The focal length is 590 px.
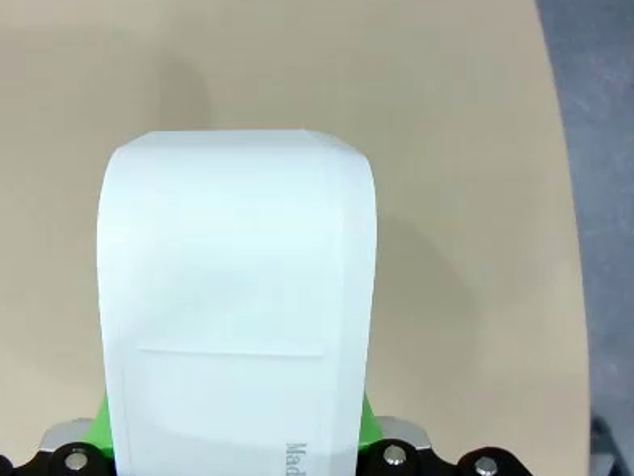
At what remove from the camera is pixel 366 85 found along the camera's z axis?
201 mm

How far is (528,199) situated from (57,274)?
0.19 meters

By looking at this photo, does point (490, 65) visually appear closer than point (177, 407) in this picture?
No

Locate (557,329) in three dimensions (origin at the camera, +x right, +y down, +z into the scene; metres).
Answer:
(0.103, 0.039, 0.236)

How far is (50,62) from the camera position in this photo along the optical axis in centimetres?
19.2

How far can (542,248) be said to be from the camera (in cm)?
22.4

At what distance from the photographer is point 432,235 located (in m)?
0.22

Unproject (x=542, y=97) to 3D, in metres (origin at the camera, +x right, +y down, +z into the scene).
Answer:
(0.085, -0.052, 0.205)

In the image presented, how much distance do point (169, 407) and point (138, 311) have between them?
1.7cm

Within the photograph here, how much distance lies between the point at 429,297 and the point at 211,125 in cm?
10.6

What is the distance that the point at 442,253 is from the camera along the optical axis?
8.74 inches

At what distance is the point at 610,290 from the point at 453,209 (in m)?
1.07

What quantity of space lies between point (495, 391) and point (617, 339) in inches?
42.62

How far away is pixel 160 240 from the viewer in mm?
87

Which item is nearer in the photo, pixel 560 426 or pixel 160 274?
pixel 160 274

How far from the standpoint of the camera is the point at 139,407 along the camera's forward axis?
3.68 inches

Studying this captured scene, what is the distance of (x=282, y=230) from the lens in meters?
0.09

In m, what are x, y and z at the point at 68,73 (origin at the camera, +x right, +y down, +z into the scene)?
(-0.090, -0.060, 0.194)

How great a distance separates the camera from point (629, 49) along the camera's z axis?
98.2 centimetres

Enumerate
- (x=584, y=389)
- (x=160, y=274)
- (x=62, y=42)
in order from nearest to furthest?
(x=160, y=274) < (x=62, y=42) < (x=584, y=389)

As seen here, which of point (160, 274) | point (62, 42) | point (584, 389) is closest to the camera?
point (160, 274)
